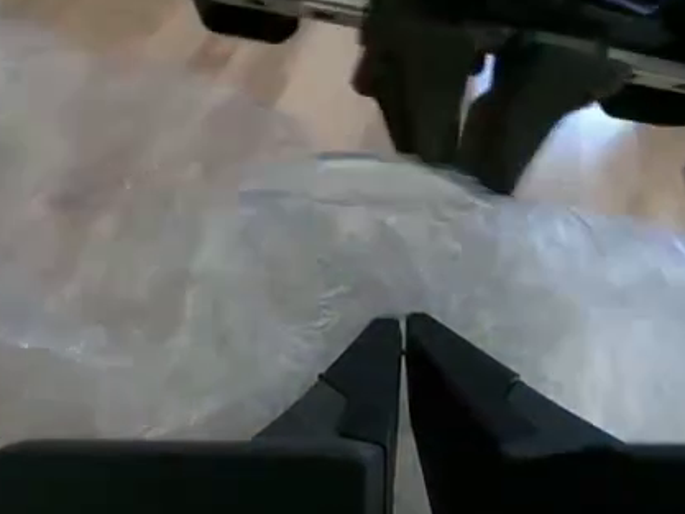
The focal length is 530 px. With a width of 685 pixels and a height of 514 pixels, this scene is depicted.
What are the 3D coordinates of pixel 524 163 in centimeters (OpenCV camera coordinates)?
(5.6, -2.9, 16.4)

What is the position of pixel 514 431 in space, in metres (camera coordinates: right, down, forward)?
(0.020, 0.020, 0.061)

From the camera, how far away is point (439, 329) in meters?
0.097

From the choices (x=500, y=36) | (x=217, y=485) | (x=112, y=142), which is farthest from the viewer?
(x=112, y=142)

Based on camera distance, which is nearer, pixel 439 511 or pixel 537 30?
pixel 439 511

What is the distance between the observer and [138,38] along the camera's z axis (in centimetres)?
26.3

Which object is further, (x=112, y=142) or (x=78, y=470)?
(x=112, y=142)

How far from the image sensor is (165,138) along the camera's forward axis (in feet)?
0.774

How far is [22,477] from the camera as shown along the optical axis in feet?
0.116

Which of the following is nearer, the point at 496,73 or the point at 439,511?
the point at 439,511

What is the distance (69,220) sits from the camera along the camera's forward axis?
0.205 metres

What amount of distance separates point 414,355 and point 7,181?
0.619 ft

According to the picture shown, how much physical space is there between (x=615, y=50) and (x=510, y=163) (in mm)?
51

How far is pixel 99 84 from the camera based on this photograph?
24.1 cm

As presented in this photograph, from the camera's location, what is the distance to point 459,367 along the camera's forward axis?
0.080 metres

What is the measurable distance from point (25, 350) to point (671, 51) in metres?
0.230

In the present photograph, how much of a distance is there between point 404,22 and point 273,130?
0.123 meters

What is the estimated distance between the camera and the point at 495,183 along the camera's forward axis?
6.32 inches

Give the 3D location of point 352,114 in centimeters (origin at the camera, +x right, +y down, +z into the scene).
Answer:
(0.5, -7.5, 27.7)

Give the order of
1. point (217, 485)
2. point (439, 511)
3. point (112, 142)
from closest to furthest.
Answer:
1. point (217, 485)
2. point (439, 511)
3. point (112, 142)

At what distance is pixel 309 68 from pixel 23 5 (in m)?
0.141

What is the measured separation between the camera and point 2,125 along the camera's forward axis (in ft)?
0.712
